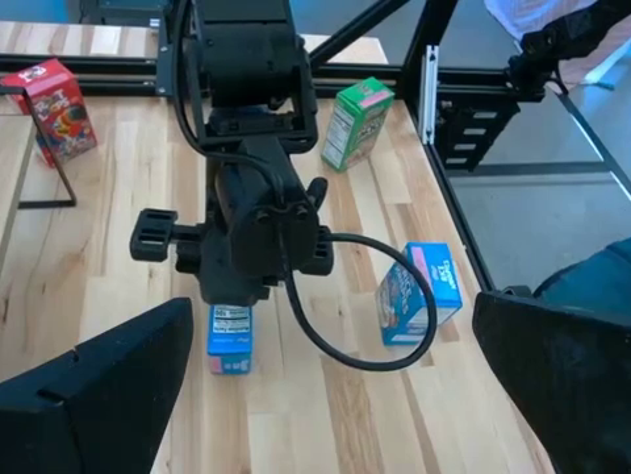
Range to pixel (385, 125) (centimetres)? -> I'd say 75.1 centimetres.
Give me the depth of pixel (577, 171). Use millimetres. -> About 2394 millimetres from the camera.
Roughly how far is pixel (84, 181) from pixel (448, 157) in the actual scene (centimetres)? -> Approximately 72.9 centimetres.
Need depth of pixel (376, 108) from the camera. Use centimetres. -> Roughly 58.8 centimetres from the viewpoint.
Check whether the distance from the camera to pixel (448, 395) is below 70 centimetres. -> Yes
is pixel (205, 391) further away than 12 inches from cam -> Yes
